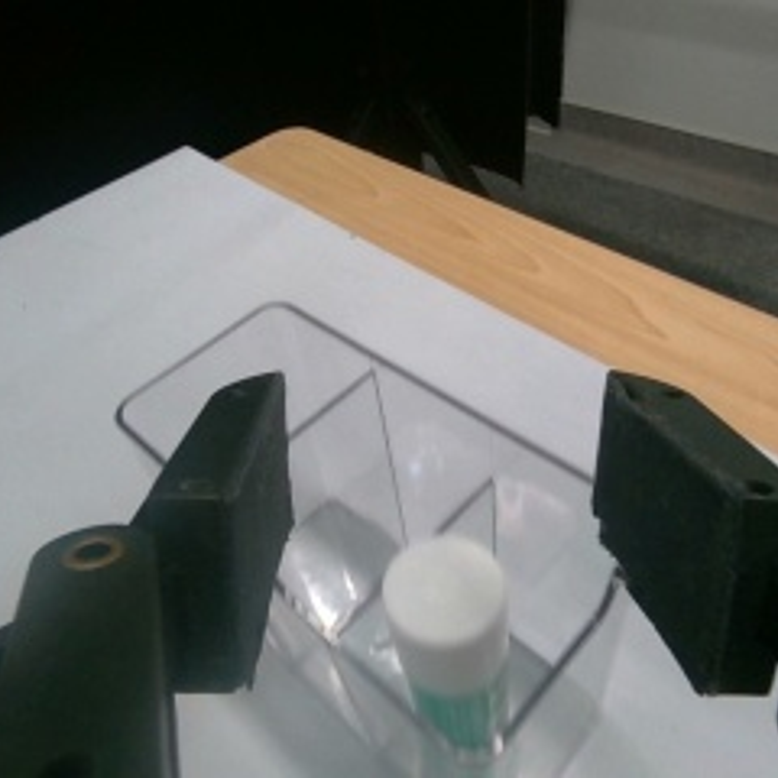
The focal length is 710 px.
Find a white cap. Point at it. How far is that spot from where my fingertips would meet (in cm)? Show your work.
Where the fingertips would meet: pixel (436, 442), depth ≈ 11.2 cm
White cap: pixel (442, 581), depth ≈ 14.4 cm
Forward = object depth − fingertip depth = 14.4 − 11.2 = 3.2 cm
Right of the fingertips ≈ 0.4 cm
Down from the fingertips ≈ 3.1 cm
Total distance = √(forward² + right² + down²) = √(3.2² + 0.4² + 3.1²) = 4.5 cm
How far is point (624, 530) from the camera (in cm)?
9.7
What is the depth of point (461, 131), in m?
1.385
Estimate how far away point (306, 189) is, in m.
0.501
